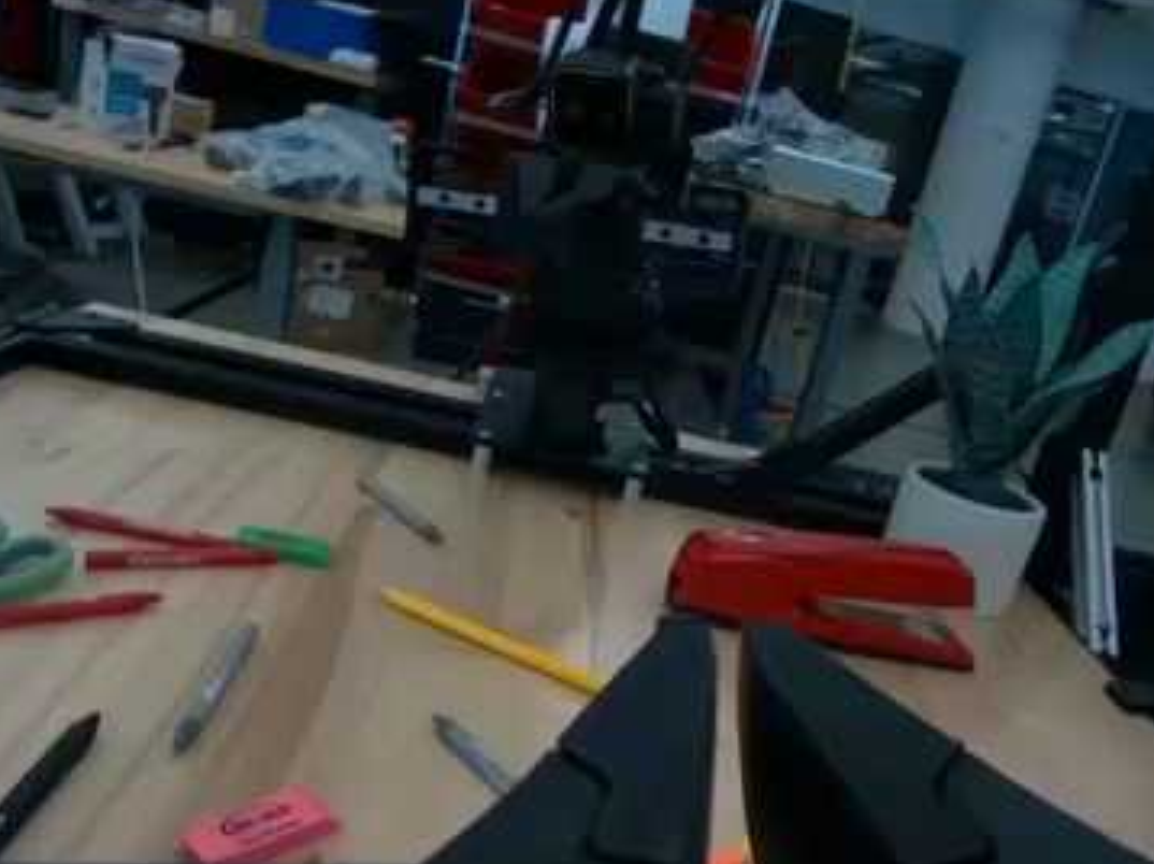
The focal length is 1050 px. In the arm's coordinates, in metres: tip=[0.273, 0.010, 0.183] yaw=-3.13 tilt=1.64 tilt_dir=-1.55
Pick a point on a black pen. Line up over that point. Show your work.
Black pen: pixel (40, 781)
Where the gripper would land: below the picture
Offset right in the picture ≈ -0.169 m
Offset up in the picture ≈ 0.197 m
Picture right, in the arm's axes = (cos(yaw), sin(yaw)) = (cos(-3.13), sin(-3.13)) = (-1.000, -0.012)
Picture up, in the arm's axes = (-sin(yaw), cos(yaw)) = (0.012, -1.000)
Move = offset right × picture right + offset up × picture up = -0.169 × (-1.000, -0.012) + 0.197 × (0.012, -1.000) = (0.171, -0.195) m
Target = tip + move = (0.273, 0.010) + (0.171, -0.195) = (0.444, -0.185) m
Distance to move = √(0.171² + (-0.195)²) = 0.259 m
Lined up to begin with (within 0.02 m)? 0.259 ≥ 0.02, so no
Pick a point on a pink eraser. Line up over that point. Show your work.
Pink eraser: pixel (246, 836)
Where the gripper would land: below the picture
Offset right in the picture ≈ -0.099 m
Offset up in the picture ≈ 0.191 m
Picture right, in the arm's axes = (cos(yaw), sin(yaw)) = (cos(-3.13), sin(-3.13)) = (-1.000, -0.012)
Picture up, in the arm's axes = (-sin(yaw), cos(yaw)) = (0.012, -1.000)
Move = offset right × picture right + offset up × picture up = -0.099 × (-1.000, -0.012) + 0.191 × (0.012, -1.000) = (0.101, -0.190) m
Target = tip + move = (0.273, 0.010) + (0.101, -0.190) = (0.374, -0.180) m
Distance to move = √(0.101² + (-0.190)²) = 0.215 m
Lined up to begin with (within 0.02 m)? 0.215 ≥ 0.02, so no
